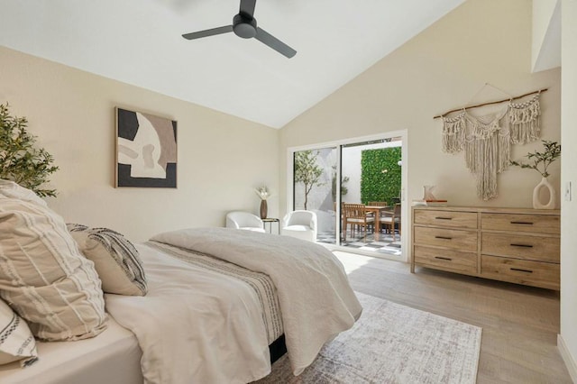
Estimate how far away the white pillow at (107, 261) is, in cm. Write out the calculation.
Opposite edges: (66, 224), (145, 294)
Real size: about 43.3 cm
Size in the image = sqrt((145 - 66)^2 + (294 - 224)^2) = 106 px
Focal length: about 260 px
Distance from the camera = focal length * real size / size in the image = 260 * 43.3 / 106 = 106.2 cm
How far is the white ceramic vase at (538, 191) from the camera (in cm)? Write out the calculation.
Opposite edges: (544, 176), (544, 209)
Real size: about 34.6 cm
Size in the image = 209 - 176 = 33 px
Distance from the camera = focal length * real size / size in the image = 260 * 34.6 / 33 = 272.6 cm
